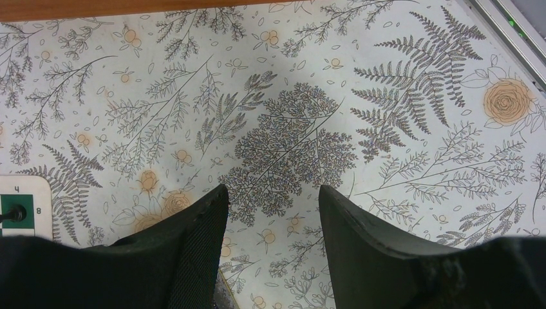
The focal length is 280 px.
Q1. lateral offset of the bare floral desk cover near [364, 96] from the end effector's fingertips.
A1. Right by 8.5 cm.

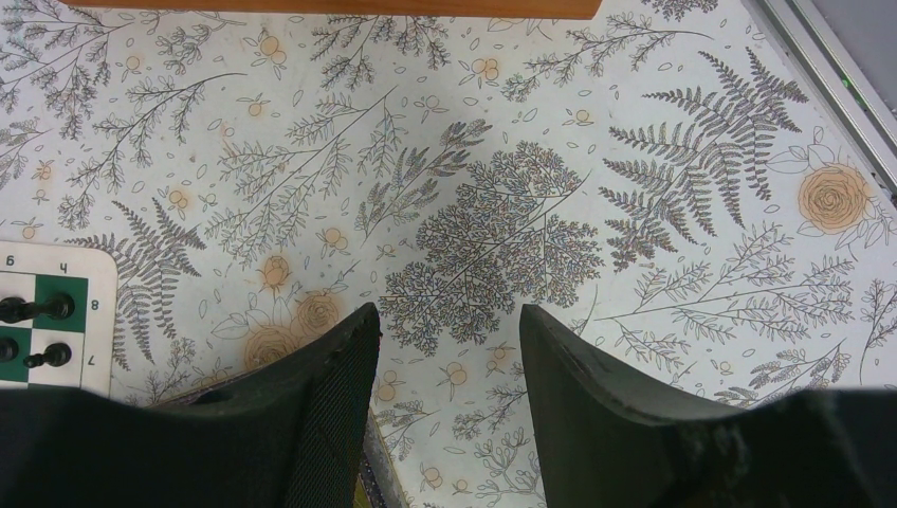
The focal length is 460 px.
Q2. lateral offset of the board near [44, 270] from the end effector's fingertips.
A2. Left by 27.5 cm.

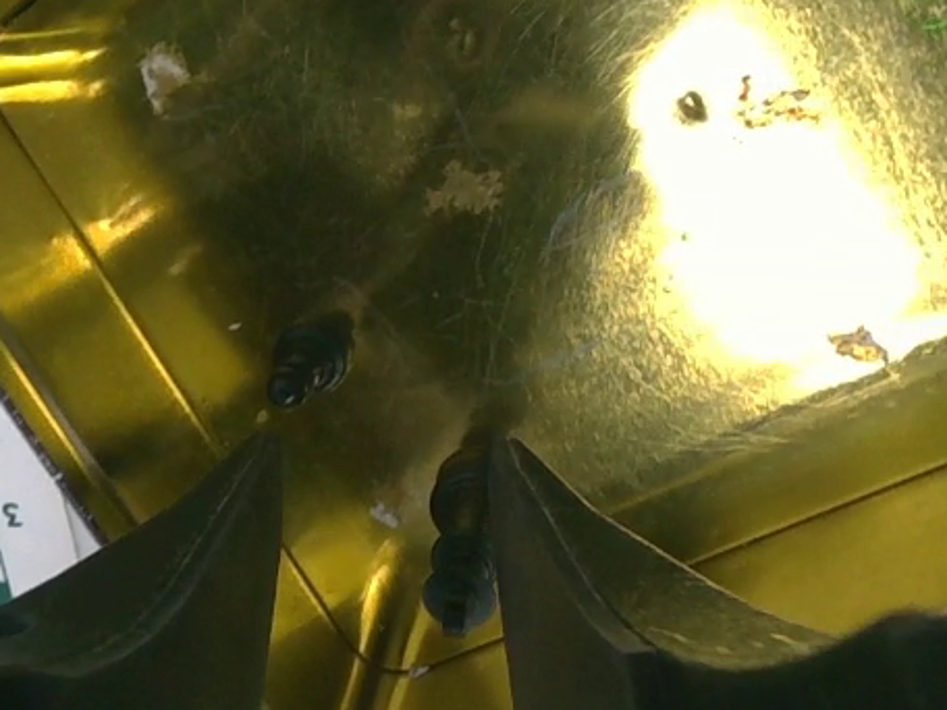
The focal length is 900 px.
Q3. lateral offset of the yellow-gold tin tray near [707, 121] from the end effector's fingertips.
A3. Right by 5.8 cm.

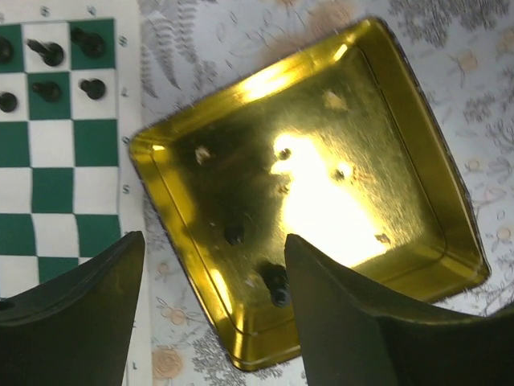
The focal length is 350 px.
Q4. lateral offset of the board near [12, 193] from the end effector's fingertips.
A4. Left by 16.9 cm.

